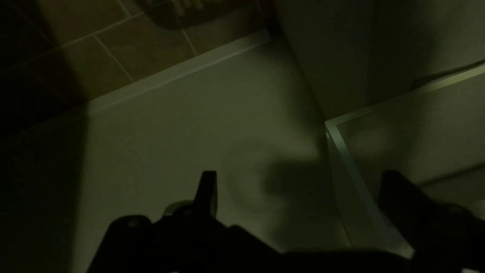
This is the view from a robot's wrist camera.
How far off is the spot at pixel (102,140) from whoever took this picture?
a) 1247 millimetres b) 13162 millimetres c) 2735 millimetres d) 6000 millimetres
a

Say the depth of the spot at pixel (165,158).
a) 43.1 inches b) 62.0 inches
a

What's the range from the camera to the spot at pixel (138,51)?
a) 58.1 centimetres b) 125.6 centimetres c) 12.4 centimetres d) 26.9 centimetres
b

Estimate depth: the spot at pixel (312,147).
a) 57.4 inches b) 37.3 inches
b

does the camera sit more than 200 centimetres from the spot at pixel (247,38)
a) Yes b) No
b

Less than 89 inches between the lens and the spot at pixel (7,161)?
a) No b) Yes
b

